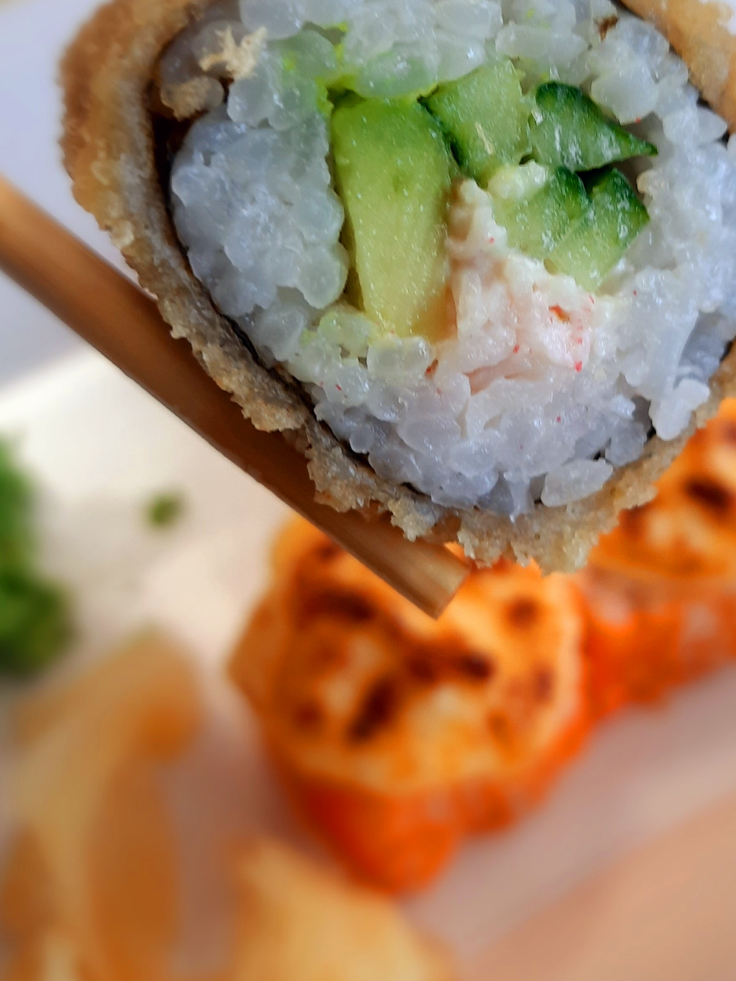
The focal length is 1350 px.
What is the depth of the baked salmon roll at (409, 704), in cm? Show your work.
Opposite edges: (295, 520), (409, 890)
True size: about 5.7 cm
Size in pixels = sqrt((409 - 295)^2 + (890 - 520)^2) = 387 px
Distance from the camera = focal length * true size / size in pixels = 1350 * 5.7 / 387 = 19.9 cm
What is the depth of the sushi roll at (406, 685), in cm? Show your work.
Opposite edges: (291, 521), (413, 888)
True size: about 5.7 cm
Size in pixels = sqrt((413 - 291)^2 + (888 - 521)^2) = 387 px
Distance from the camera = focal length * true size / size in pixels = 1350 * 5.7 / 387 = 19.9 cm
